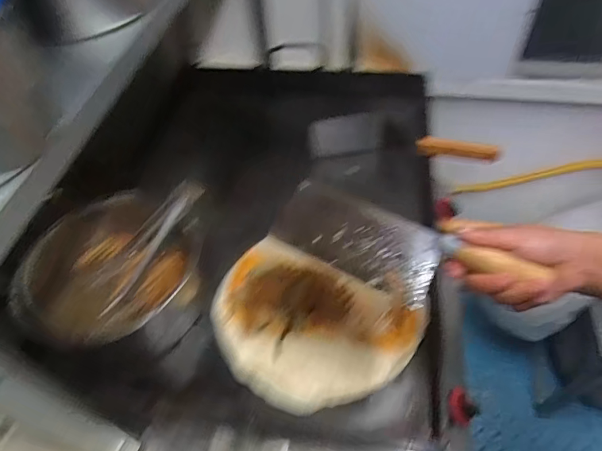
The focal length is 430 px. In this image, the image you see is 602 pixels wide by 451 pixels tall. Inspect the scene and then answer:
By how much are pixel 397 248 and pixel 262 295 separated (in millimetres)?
202

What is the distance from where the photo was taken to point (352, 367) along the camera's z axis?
49.9 cm

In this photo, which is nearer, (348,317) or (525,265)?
(525,265)

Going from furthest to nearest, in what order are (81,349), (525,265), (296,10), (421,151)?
(296,10)
(421,151)
(81,349)
(525,265)

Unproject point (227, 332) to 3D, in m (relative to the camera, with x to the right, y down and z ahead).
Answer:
(-0.091, 0.134, 0.535)

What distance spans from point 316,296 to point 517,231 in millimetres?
242

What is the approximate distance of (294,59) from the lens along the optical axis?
90.8 cm

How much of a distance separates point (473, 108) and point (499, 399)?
873 mm

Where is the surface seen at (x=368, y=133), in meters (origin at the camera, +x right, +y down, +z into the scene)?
(0.113, -0.153, 0.718)

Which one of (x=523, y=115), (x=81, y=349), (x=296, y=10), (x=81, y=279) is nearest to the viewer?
(x=81, y=349)

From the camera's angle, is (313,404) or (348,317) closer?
(313,404)

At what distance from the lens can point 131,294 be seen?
524 mm

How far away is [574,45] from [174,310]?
3.616 ft

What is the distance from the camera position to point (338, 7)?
101.2cm

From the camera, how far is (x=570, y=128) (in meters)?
0.954

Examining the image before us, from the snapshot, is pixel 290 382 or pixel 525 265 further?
pixel 290 382

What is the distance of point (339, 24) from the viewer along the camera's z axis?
107.1 cm

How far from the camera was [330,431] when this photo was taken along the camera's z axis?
48.8 cm

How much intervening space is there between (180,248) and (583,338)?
1135 mm

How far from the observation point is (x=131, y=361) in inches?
19.51

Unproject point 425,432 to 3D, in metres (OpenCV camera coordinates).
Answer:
(0.134, 0.222, 0.460)

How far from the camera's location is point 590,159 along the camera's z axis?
1.033 m
